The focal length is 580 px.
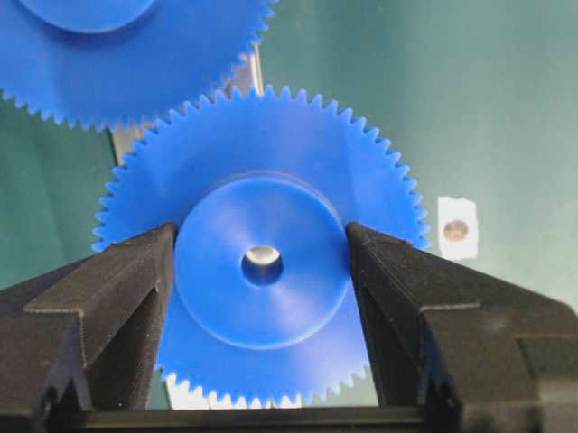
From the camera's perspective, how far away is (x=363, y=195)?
0.176 m

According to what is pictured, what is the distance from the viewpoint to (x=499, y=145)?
257 mm

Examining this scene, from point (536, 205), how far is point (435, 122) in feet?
0.213

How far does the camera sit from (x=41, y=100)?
20.2 cm

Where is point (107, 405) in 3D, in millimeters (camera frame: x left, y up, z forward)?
(36, -41, 121)

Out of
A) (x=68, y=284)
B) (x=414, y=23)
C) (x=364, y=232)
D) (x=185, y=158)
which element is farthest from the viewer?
(x=414, y=23)

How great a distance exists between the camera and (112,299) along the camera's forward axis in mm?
112

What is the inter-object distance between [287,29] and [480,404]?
19.3 centimetres

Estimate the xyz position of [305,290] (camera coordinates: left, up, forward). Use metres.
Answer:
(-0.008, -0.023, 0.170)

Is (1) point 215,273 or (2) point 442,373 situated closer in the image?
(2) point 442,373

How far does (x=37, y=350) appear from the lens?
0.289 feet

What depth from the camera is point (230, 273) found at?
17.0cm

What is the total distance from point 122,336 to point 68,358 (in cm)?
4.2

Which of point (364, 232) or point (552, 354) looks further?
point (364, 232)

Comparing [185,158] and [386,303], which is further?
[185,158]

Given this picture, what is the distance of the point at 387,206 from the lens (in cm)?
17.5

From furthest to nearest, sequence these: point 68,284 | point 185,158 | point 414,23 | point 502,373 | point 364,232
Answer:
point 414,23, point 185,158, point 364,232, point 68,284, point 502,373

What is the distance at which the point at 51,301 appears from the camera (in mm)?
104

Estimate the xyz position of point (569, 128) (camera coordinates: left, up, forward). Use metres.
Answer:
(-0.129, 0.037, 0.254)

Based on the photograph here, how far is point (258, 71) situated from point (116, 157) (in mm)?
80

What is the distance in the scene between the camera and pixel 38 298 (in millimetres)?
104

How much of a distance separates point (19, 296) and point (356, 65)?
0.585 ft

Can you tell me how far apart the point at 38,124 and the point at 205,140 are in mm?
122
